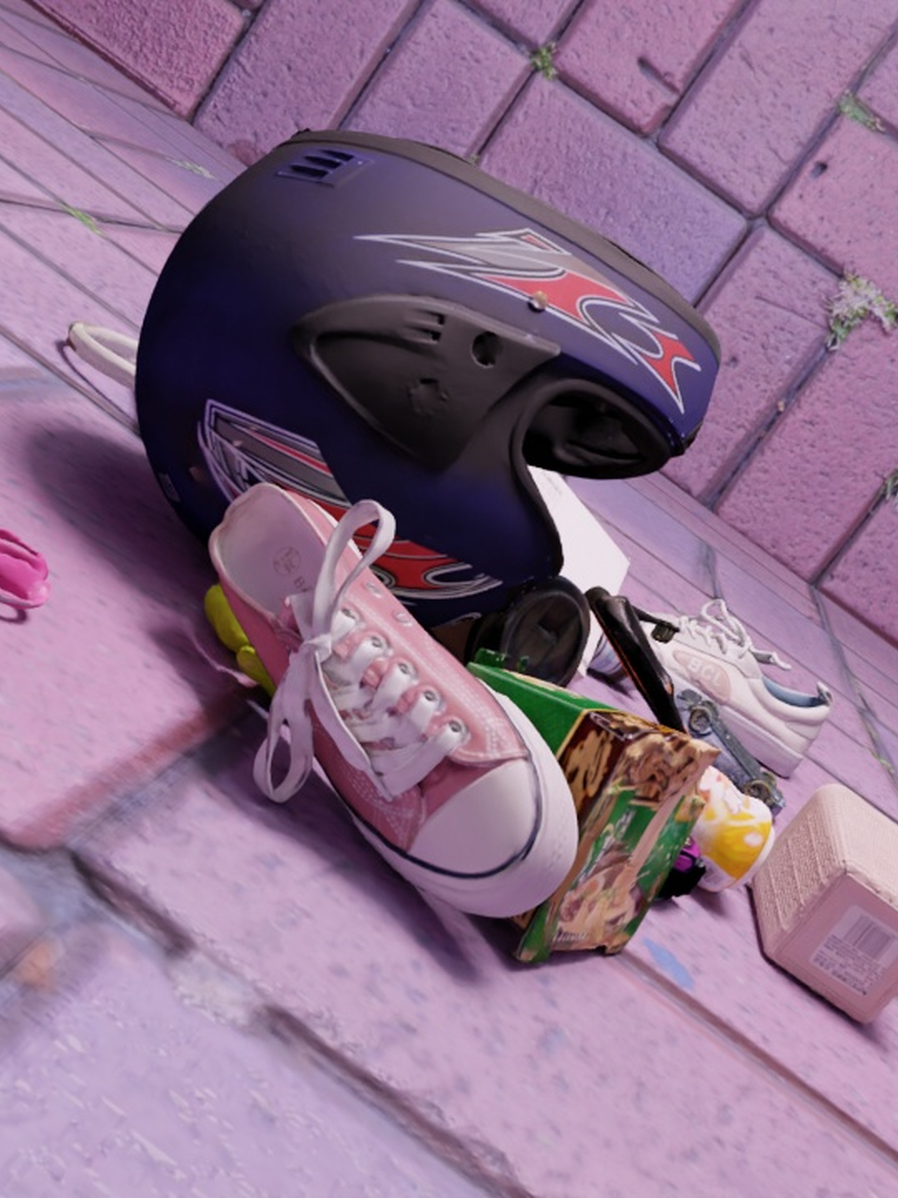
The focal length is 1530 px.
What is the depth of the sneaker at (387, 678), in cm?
65.9
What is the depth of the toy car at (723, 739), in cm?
116.9
